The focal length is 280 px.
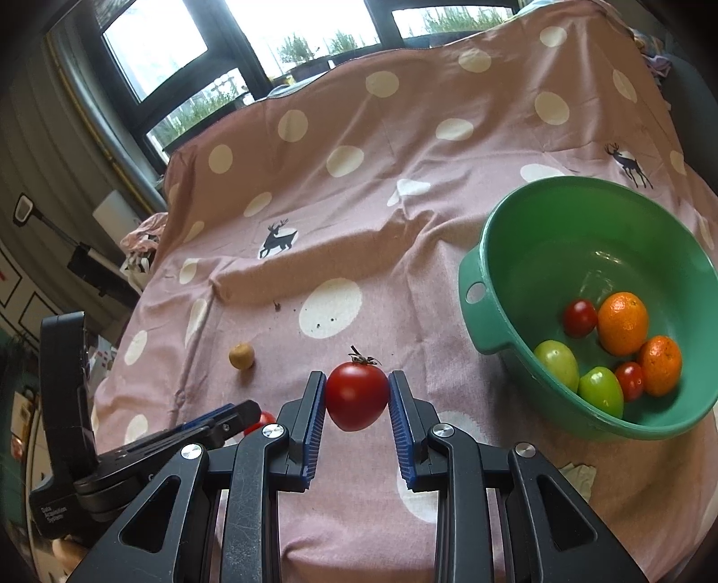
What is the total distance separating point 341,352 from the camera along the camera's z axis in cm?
23.9

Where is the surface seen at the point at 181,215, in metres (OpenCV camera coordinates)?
(-0.443, -0.233, 0.567)

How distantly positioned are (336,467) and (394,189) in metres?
0.340

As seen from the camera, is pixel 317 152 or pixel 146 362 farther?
pixel 317 152

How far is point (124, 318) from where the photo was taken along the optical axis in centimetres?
131.6

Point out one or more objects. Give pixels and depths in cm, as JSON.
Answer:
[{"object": "large red tomato", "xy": [356, 396], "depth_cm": 10.7}, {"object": "green bowl", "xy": [475, 314], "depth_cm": 13.3}]

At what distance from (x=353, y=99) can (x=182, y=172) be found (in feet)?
1.413

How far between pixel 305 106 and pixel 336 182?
0.218 meters

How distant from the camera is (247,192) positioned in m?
0.533

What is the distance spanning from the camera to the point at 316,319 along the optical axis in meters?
0.274

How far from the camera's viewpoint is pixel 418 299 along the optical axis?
222mm

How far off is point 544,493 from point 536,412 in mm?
115

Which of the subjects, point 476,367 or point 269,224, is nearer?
point 476,367

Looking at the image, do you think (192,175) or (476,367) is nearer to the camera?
(476,367)

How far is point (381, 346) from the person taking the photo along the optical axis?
227 millimetres

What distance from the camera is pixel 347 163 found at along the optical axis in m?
0.431

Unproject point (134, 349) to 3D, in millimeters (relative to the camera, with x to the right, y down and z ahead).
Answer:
(-396, 74, 370)

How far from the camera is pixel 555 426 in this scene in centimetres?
13.4
